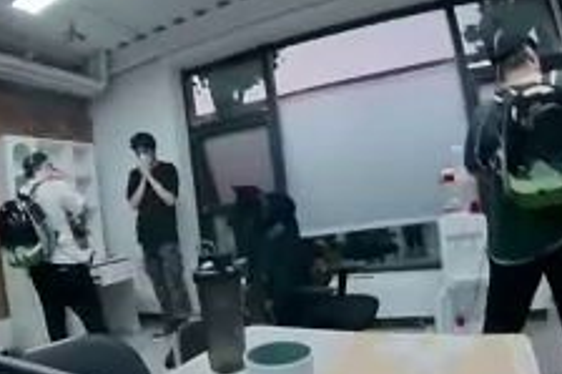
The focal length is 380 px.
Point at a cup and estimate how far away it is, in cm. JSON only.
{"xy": [279, 367], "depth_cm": 38.2}
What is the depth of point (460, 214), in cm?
216.6
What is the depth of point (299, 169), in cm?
336.2
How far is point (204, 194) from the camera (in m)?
3.796
